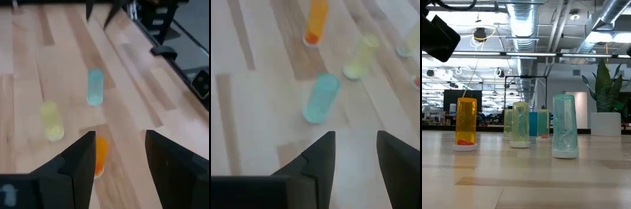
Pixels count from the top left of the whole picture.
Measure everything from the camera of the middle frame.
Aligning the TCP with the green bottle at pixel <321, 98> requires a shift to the left.
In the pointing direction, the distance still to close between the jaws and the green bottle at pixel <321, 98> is 7.2 centimetres.
